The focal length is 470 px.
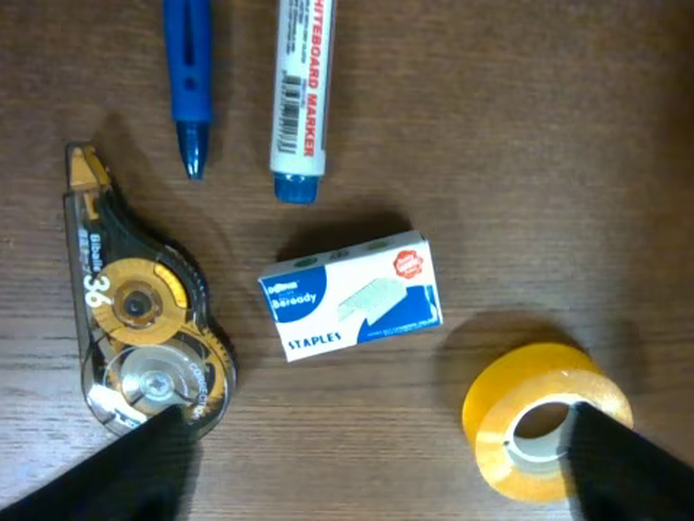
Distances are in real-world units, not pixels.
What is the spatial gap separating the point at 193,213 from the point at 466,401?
0.12 m

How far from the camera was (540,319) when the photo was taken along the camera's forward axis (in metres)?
0.17

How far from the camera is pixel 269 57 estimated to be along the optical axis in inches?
5.61

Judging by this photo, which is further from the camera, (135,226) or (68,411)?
(68,411)

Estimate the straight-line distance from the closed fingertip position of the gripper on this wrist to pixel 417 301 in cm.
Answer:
5.7

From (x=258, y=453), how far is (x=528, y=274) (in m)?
0.12

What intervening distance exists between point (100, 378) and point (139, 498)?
9.5 cm

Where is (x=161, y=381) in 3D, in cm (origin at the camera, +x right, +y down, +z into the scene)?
(-6.0, 3.9, 15.8)

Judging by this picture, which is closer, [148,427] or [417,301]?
[148,427]

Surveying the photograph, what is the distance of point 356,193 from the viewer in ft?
0.50

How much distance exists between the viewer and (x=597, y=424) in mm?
78

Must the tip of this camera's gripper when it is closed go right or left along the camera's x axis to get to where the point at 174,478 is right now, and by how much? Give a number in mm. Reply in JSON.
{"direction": "left", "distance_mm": 38}

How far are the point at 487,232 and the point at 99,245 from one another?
4.81 inches

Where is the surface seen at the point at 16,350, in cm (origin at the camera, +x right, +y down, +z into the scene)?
(-11.4, 3.1, 17.1)

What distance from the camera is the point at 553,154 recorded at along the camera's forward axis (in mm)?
149

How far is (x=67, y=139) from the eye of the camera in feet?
0.49

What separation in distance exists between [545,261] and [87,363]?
0.16 metres

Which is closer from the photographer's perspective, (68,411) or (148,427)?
(148,427)

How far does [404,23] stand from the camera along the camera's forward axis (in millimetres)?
139

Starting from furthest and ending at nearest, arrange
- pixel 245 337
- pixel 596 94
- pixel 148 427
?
pixel 245 337 > pixel 596 94 > pixel 148 427

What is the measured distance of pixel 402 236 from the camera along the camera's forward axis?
0.15 meters

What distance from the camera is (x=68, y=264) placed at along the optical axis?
0.16 metres

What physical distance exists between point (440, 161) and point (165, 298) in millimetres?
97

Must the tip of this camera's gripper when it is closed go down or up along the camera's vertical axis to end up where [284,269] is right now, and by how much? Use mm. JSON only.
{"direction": "up", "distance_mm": 31}

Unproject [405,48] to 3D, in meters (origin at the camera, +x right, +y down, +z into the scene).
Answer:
(0.018, -0.064, 0.141)

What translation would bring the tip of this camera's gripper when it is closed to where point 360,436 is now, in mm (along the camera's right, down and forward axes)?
(-1, 33, 84)

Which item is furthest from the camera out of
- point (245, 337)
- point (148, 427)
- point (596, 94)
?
point (245, 337)
